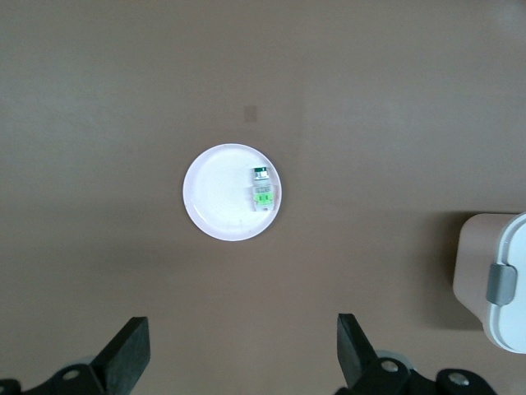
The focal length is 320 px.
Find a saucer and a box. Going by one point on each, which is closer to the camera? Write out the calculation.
Saucer: at (215, 198), depth ≈ 61.3 cm
Box: at (501, 284), depth ≈ 49.1 cm
Comparison: 49.1 < 61.3
Answer: box
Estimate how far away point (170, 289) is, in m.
0.635
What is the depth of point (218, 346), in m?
0.655
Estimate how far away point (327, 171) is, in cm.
61.5
